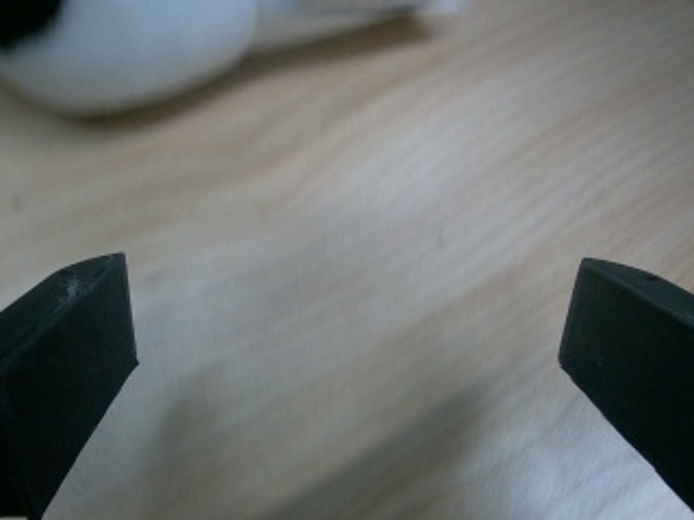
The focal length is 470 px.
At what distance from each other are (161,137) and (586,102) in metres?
0.144

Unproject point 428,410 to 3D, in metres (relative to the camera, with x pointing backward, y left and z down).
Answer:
(-0.116, -0.019, 0.036)

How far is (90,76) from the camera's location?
4.73 inches

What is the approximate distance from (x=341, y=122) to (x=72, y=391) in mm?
115

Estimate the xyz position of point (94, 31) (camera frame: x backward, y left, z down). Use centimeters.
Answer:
(-11.2, 6.3, -5.7)

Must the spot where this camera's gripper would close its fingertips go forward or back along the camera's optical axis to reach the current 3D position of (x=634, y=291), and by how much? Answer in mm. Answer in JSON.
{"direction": "back", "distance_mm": 34}

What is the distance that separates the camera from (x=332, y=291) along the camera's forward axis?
127mm

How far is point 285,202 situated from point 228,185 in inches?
0.71

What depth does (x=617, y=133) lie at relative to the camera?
6.46 inches

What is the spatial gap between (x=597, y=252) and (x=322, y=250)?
0.079m

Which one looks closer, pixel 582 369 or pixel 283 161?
pixel 582 369

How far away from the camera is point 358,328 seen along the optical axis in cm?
12.3

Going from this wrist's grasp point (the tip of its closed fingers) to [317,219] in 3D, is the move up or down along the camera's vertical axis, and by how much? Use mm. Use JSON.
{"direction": "up", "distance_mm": 19}

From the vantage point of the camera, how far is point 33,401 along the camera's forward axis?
5.9cm

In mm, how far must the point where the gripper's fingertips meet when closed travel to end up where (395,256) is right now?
26

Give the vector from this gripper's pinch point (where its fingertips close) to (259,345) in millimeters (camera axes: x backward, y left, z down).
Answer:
(-4, 21, 14)

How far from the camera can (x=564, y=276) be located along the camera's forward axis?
0.137 meters

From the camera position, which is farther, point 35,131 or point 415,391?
point 35,131

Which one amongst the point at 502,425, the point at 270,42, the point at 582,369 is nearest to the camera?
the point at 582,369

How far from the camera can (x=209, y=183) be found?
0.138 metres

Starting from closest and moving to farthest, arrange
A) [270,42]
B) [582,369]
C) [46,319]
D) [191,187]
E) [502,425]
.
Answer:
1. [46,319]
2. [582,369]
3. [502,425]
4. [191,187]
5. [270,42]

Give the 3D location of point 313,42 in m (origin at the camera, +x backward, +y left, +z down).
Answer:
(-0.171, 0.013, -0.079)

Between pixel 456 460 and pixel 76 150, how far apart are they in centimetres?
13.8

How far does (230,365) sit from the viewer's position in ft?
0.377

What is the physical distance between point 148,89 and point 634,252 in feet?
0.484

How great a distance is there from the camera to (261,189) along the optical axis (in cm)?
13.9

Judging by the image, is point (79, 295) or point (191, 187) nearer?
point (79, 295)
